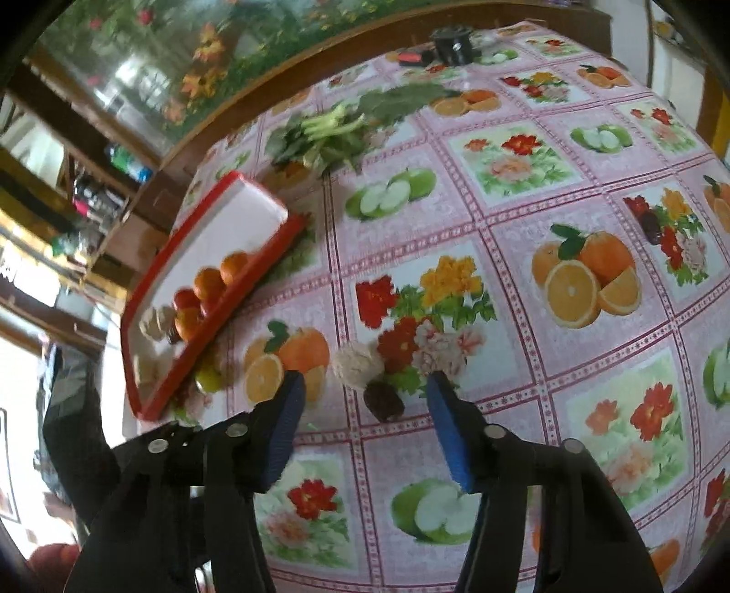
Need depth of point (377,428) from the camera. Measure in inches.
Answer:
Close to 6.6 inches.
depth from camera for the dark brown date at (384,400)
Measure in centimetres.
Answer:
I'd estimate 15.8 centimetres.
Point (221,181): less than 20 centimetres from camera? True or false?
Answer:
false
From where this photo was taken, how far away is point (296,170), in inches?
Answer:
Depth: 12.4 inches.
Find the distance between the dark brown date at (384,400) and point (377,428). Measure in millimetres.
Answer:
I'd say 24 millimetres.
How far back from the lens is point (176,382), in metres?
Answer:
Roughly 0.236 metres from the viewpoint.
